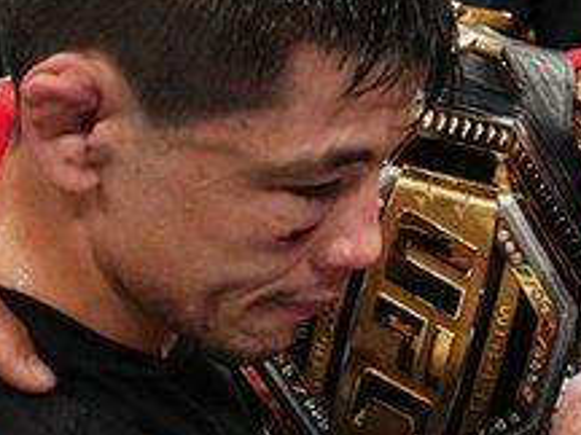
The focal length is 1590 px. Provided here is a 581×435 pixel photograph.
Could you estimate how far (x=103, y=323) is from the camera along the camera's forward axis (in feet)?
2.78

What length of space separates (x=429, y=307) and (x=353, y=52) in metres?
0.21

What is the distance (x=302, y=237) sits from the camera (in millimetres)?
826

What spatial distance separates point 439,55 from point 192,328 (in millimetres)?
202

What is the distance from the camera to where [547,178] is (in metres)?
0.99

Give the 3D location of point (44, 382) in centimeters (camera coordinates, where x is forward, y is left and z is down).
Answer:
(79, 12, 8)

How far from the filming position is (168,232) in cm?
81

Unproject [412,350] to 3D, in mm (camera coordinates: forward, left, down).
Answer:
(955, -74, 80)

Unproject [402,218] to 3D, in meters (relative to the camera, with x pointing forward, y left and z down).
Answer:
(0.96, -0.07, 0.00)

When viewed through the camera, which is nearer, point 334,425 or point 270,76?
point 270,76

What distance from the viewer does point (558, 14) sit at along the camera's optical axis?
2082mm

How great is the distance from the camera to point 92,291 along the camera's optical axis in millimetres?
842

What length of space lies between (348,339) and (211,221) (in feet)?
0.62

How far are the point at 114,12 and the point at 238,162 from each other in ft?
0.32

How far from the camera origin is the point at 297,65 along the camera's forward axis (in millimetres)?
789

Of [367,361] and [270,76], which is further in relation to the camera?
[367,361]

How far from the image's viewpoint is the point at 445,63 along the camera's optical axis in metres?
0.89

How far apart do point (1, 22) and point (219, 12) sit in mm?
182

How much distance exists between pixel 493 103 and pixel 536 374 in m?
0.17

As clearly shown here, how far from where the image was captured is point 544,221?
0.99 meters
